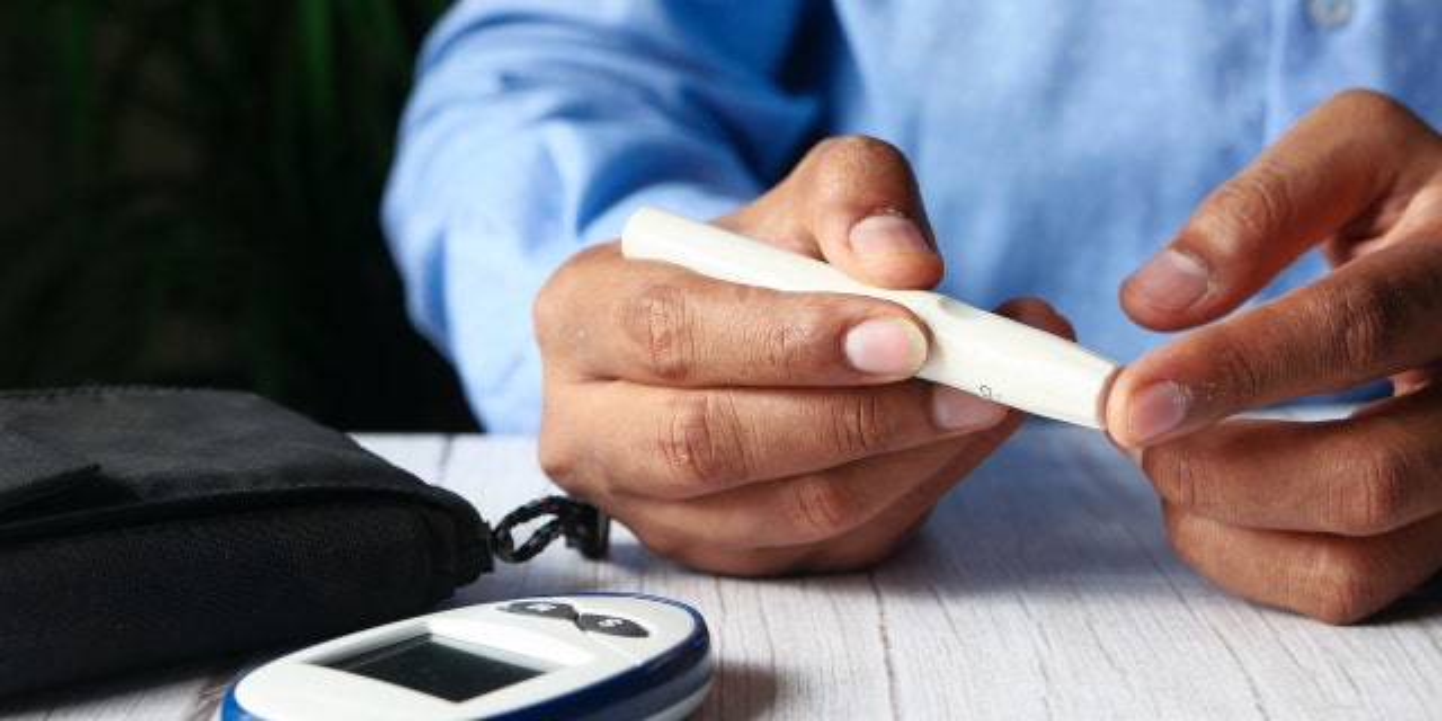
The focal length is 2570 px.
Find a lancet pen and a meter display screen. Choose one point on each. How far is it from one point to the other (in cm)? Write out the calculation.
Lancet pen: at (947, 321), depth ≈ 47.8 cm
Meter display screen: at (438, 668), depth ≈ 43.3 cm
Difference across the image ≈ 10.7 cm
Depth difference = 47.8 - 43.3 = 4.5 cm
Total distance = √(difference across the image² + depth difference²) = √(10.7² + 4.5²) = 11.6 cm
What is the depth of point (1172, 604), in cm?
50.9
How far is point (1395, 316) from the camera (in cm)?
49.9
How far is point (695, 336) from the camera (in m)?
0.51
